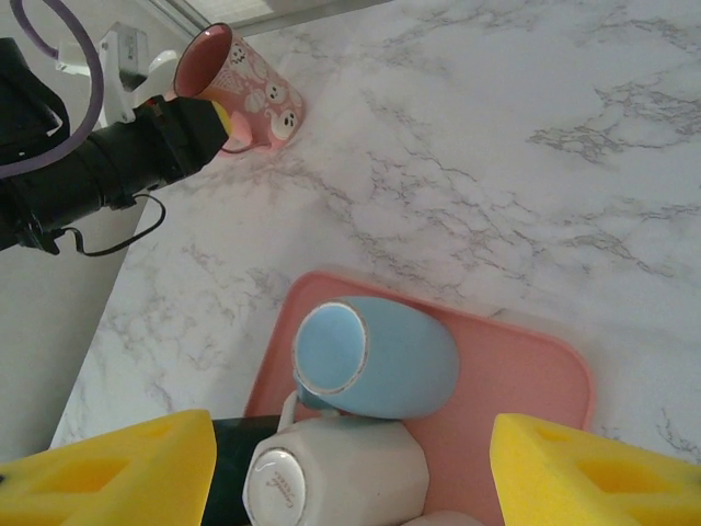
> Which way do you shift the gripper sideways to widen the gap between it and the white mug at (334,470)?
right
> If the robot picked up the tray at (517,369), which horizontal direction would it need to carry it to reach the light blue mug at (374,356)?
left
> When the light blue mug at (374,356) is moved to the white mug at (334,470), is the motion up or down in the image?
down
